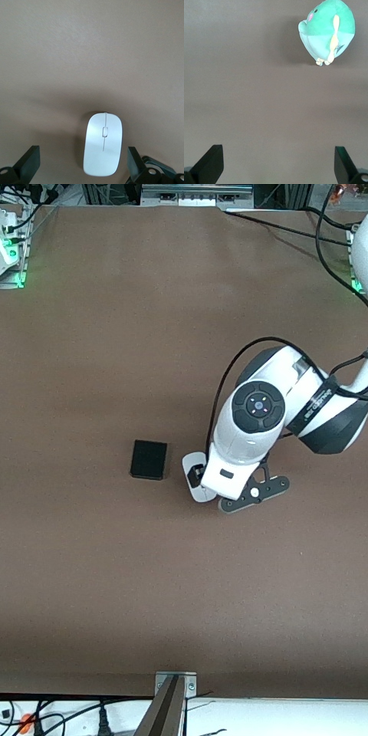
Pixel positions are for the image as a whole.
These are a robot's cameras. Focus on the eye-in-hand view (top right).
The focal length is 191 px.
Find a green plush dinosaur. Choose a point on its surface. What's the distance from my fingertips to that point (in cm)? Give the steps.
Where the fingertips would meet: at (280, 150), depth ≈ 16.4 cm
Green plush dinosaur: at (328, 29), depth ≈ 37.3 cm
Forward = object depth - fingertip depth = 37.3 - 16.4 = 20.9 cm
Right of the fingertips ≈ 8.1 cm
Down from the fingertips ≈ -16.2 cm
Distance = sqrt(forward^2 + right^2 + down^2) = sqrt(20.9^2 + 8.1^2 + (-16.2)^2) = 27.7 cm
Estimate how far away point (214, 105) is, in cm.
59.5
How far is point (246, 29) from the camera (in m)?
0.54
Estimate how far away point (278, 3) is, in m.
0.53
